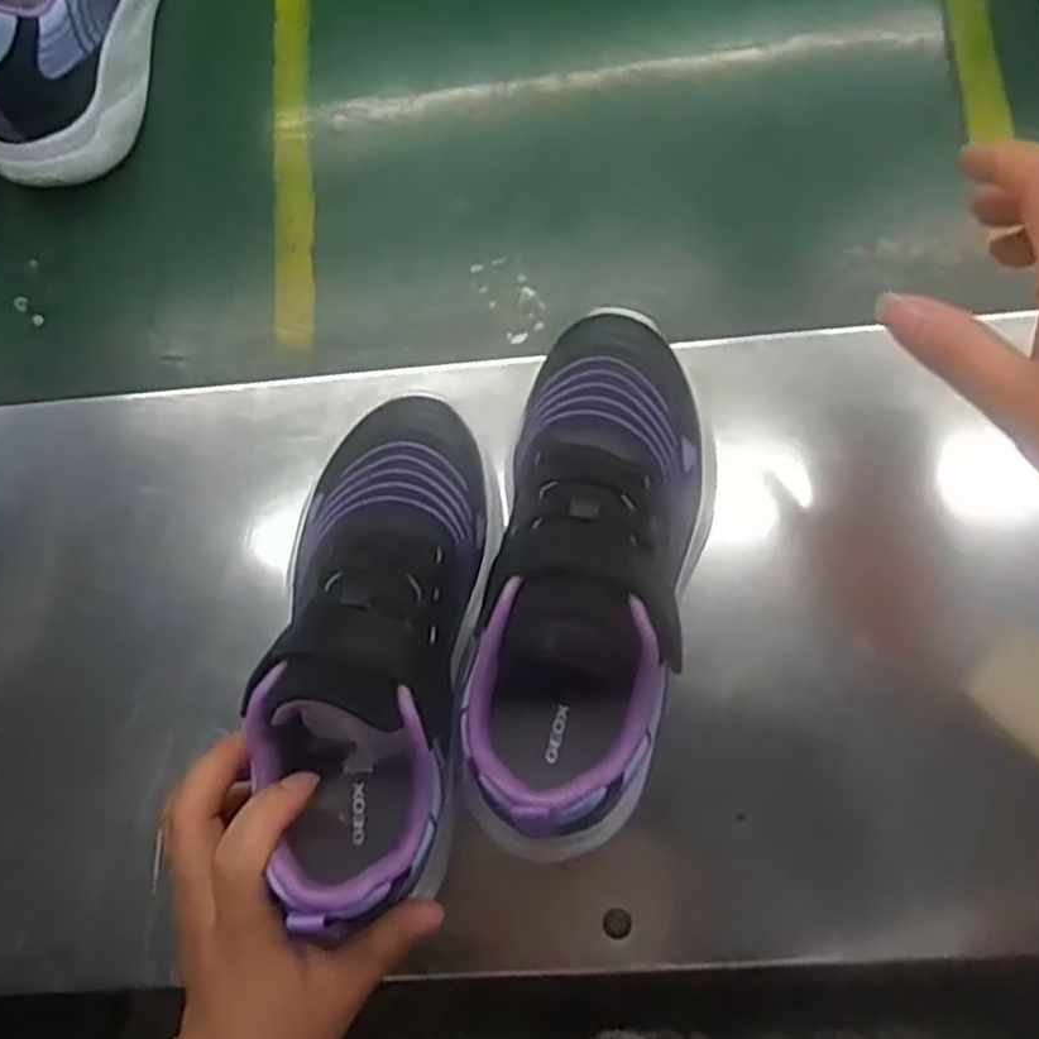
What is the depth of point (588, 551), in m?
0.323
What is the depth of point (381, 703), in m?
0.315
